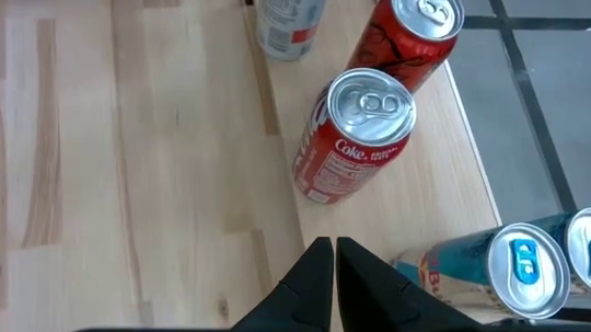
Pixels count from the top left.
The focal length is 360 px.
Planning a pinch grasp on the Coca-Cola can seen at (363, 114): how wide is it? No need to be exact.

The Coca-Cola can seen at (363, 114) measures 2 in across.

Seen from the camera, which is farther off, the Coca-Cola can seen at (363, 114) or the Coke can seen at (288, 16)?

Of the Coca-Cola can seen at (363, 114) and the Coke can seen at (288, 16), the one with the larger depth is the Coke can.

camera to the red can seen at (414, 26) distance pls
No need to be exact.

The estimated depth of the red can seen at (414, 26) from the camera is 9 in.

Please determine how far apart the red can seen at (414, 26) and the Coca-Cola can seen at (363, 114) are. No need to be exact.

As the crow flies, the red can seen at (414, 26) to the Coca-Cola can seen at (363, 114) is 3 in.

